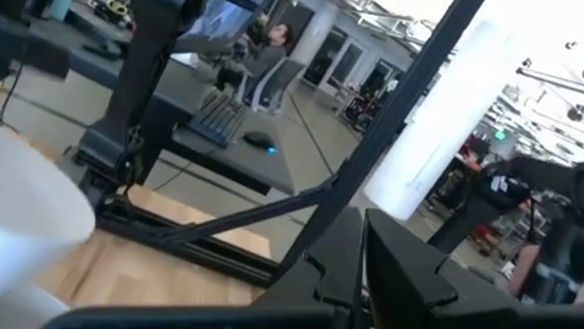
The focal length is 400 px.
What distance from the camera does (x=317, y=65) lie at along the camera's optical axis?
478.1 cm

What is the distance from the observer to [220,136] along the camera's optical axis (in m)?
1.085

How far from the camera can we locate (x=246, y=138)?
4.015 ft

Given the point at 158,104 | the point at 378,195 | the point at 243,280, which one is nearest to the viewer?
the point at 243,280

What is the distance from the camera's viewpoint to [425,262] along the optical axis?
0.232 feet

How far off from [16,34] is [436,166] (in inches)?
161.09

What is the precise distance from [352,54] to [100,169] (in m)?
4.369

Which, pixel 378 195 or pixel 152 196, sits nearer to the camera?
pixel 152 196

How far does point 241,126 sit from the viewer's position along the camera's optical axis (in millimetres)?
1292

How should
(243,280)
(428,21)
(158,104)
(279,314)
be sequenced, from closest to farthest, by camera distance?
(279,314)
(243,280)
(158,104)
(428,21)

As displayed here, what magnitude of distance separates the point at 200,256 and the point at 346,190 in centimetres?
27.9

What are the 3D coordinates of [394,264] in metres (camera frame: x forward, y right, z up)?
(0.073, 0.019, -0.019)

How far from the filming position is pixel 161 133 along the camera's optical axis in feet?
3.194

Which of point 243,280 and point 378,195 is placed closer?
point 243,280

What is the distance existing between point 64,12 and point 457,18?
0.891 m

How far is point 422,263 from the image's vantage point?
0.070 meters

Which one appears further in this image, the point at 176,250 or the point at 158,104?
the point at 158,104

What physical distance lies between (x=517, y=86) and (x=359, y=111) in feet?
6.394

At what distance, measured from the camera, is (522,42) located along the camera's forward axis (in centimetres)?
351.2

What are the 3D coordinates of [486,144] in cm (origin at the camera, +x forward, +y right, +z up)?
(485.6, 249.9, 25.0)

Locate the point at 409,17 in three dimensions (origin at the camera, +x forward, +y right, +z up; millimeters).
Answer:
(4778, 1474, 1832)

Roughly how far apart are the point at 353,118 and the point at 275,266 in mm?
4185

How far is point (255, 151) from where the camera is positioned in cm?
118.9
